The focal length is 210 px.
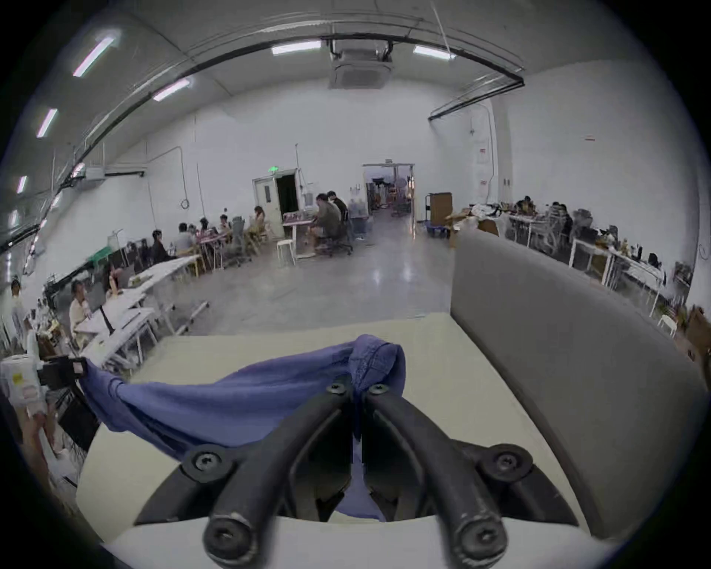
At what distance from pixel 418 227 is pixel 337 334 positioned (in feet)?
19.521

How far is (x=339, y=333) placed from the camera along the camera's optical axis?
3.581ft

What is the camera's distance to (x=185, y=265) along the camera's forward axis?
6.536 ft

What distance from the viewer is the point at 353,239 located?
209.67 inches

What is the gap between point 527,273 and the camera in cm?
53.9

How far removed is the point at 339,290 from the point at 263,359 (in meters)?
1.870

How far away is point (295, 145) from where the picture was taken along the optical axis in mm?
5380

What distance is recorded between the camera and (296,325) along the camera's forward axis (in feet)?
6.774

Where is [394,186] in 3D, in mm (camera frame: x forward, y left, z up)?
(6486, -1322, 3271)

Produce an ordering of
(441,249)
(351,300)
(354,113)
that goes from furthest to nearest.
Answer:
1. (354,113)
2. (441,249)
3. (351,300)

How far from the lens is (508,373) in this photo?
2.090 feet

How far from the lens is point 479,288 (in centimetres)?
84.0

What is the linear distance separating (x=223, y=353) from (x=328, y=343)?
0.595 metres

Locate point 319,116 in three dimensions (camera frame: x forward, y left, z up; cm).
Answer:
(508.4, 112.0, 518.1)

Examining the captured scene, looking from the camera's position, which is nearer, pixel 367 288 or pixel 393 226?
pixel 367 288

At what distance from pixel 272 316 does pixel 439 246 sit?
3.620 meters

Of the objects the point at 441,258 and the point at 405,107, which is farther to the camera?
the point at 405,107

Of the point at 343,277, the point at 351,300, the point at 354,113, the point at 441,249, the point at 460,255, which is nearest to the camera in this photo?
the point at 460,255

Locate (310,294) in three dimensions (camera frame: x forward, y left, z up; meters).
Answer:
(2.723, 0.590, -0.125)

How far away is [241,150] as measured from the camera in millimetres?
5130

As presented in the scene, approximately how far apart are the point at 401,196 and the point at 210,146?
675.8 cm

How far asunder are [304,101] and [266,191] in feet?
10.517
